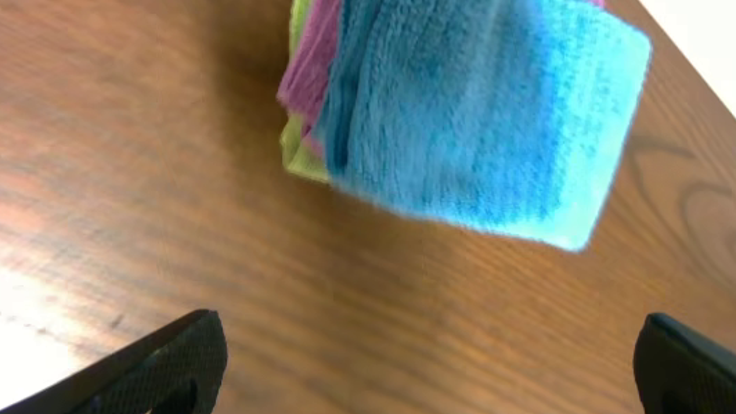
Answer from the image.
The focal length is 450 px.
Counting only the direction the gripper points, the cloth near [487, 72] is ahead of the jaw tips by 109 mm.
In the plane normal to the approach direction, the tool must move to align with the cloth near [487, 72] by 25 mm right and 30 mm up.
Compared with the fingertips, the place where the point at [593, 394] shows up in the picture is lower.
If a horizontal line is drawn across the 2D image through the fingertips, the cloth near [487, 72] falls above it.
